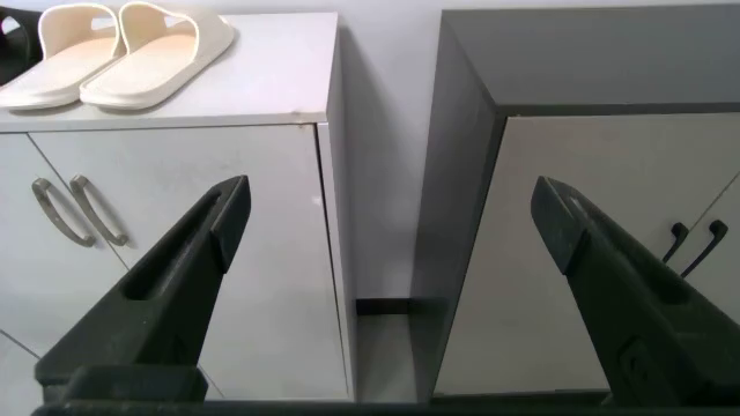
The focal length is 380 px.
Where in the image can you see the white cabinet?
[278,69]

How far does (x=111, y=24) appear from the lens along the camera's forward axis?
48.5 centimetres
